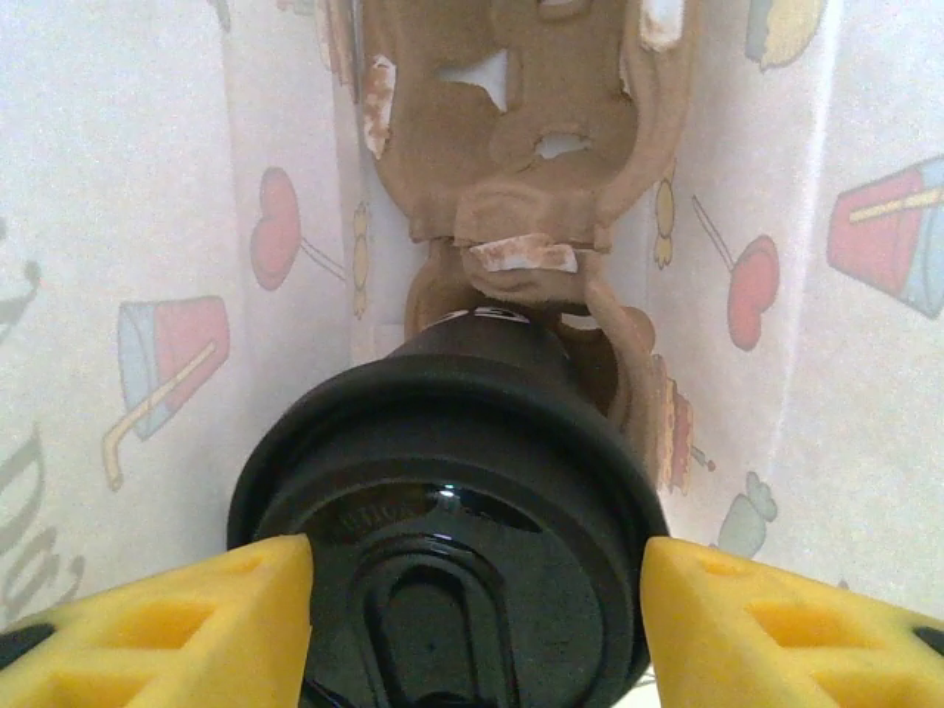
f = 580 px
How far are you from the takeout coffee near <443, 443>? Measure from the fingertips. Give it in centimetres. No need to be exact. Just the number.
2
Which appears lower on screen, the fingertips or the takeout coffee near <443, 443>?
the fingertips
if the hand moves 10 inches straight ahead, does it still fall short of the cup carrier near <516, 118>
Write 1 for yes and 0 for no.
0
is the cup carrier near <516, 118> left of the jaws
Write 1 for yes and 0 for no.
0
